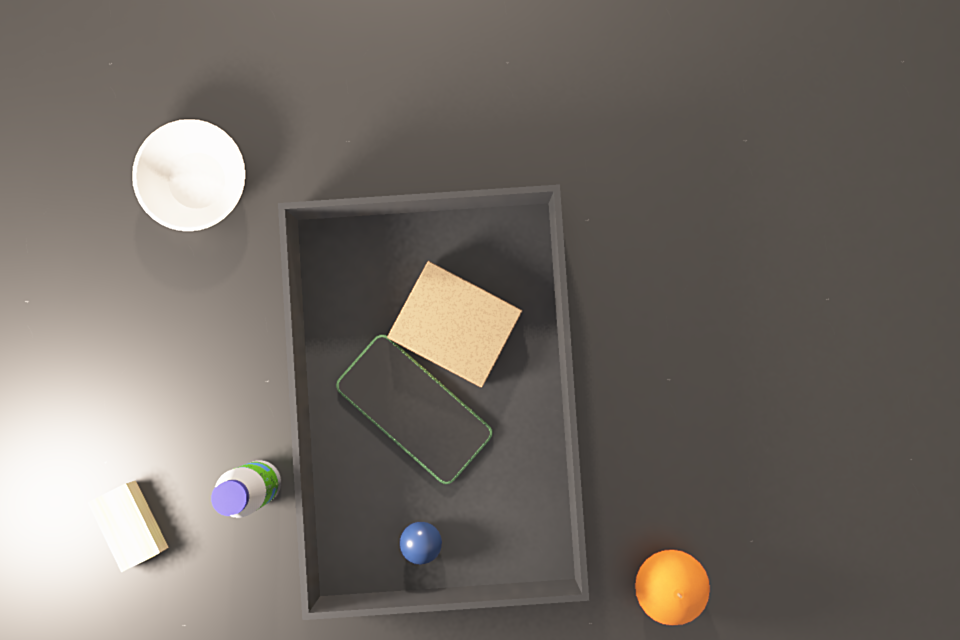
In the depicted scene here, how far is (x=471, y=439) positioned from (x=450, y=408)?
1.43 inches

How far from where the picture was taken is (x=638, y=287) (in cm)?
105.6

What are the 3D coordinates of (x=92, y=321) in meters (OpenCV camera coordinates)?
(-0.382, 0.001, 1.053)

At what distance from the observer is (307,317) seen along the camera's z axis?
1.051 meters

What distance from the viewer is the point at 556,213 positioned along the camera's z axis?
3.228 ft

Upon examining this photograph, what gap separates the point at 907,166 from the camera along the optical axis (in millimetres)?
1063

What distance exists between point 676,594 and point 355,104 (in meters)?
0.562

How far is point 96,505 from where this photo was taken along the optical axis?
1015 mm

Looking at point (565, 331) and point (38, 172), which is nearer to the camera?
point (565, 331)

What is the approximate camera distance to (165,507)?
1.045m

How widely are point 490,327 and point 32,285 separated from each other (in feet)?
1.490

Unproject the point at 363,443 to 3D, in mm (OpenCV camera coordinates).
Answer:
(-114, 121, 1045)

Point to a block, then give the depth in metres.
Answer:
(128, 525), 1.014 metres

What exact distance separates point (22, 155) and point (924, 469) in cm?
94.2

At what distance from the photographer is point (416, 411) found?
1.039 meters

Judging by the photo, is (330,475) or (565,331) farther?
(330,475)

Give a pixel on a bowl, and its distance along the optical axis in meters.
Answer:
[188,175], 1.056 meters

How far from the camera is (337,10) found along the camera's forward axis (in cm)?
106.8
